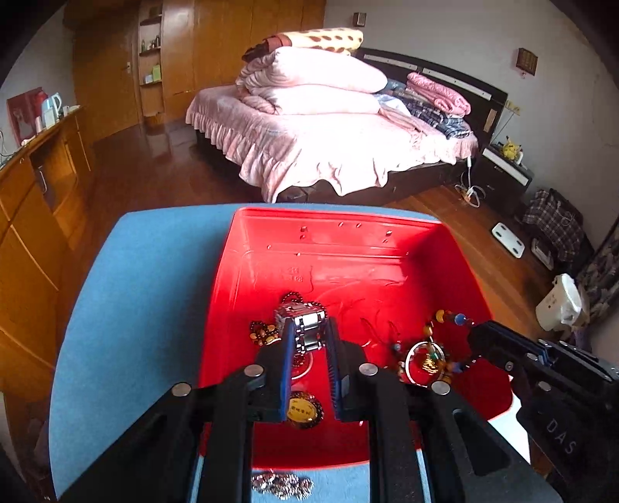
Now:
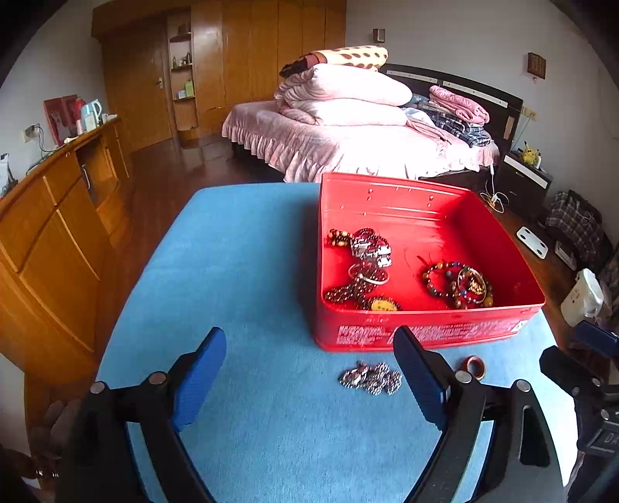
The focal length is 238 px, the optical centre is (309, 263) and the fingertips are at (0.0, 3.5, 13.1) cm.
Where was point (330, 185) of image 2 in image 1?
[252, 222]
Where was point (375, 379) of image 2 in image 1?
[281, 489]
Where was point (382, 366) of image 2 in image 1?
[291, 476]
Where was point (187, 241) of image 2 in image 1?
[103, 292]
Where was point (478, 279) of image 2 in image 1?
[436, 354]
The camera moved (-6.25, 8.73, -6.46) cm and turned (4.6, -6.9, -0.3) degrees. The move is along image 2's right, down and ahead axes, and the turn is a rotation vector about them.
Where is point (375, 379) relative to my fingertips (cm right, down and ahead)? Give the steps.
Same point in image 1: (281, 489)
Lens distortion: too large to triangulate
Estimated depth ≈ 17.7 cm
Right of the camera ≈ 5.5 cm
Down from the camera ≈ 9.7 cm
Offset = (right, down, depth) - fingertips = (5.5, 9.7, 17.7) - (0.0, 3.5, 13.1) = (5.5, 6.2, 4.6) cm
Is that point where the fingertips would close? no
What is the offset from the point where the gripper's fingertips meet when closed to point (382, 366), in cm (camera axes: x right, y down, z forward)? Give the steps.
Same point in image 1: (291, 476)
Lens distortion: too large to triangulate
Estimated depth ≈ 18.2 cm
Right of the camera ≈ 6.2 cm
Down from the camera ≈ 8.8 cm
Offset = (right, down, depth) - fingertips = (6.2, 8.8, 18.2) - (0.0, 3.5, 13.1) = (6.2, 5.3, 5.1) cm
Is that point where the fingertips would close? no
